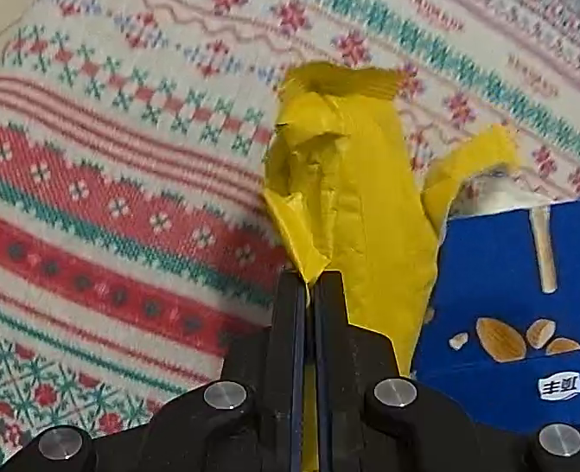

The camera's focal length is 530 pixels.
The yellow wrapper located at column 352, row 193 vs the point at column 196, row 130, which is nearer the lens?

That's the yellow wrapper located at column 352, row 193.

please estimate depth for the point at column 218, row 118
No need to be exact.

0.20 m or so.

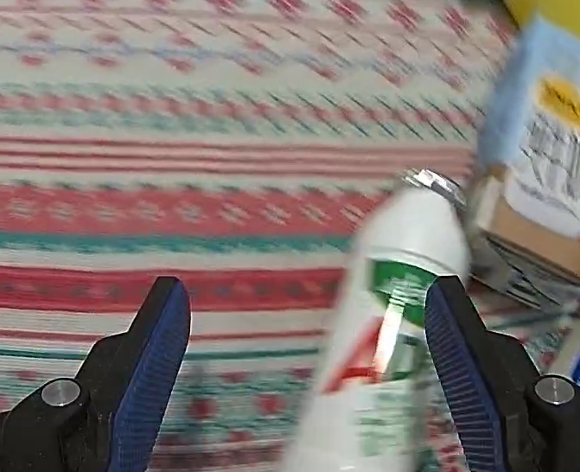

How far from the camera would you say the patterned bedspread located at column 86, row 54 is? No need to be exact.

0.20 m or so.

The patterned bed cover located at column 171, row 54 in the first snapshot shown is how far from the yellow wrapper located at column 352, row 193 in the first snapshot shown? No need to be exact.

It comes to 0.11 m.

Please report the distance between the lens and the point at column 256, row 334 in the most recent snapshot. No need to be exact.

Close to 0.18 m.

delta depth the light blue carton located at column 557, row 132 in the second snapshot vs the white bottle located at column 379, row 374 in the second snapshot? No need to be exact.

Close to 0.05 m.

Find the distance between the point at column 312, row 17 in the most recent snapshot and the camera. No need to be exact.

The camera is 0.23 m from the point at column 312, row 17 in the most recent snapshot.

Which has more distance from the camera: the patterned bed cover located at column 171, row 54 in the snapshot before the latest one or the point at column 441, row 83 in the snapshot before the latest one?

the point at column 441, row 83 in the snapshot before the latest one

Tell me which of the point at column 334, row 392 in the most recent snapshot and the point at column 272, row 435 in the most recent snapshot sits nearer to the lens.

It looks like the point at column 334, row 392 in the most recent snapshot is nearer.

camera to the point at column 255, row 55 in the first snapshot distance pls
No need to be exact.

Close to 0.21 m.

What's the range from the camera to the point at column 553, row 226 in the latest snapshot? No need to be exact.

The camera is 0.18 m from the point at column 553, row 226 in the latest snapshot.

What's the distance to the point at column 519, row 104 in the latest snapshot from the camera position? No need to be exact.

About 0.20 m.

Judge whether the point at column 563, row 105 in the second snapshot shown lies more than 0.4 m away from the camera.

no

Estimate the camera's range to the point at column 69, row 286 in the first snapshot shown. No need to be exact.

It's roughly 0.17 m from the lens.

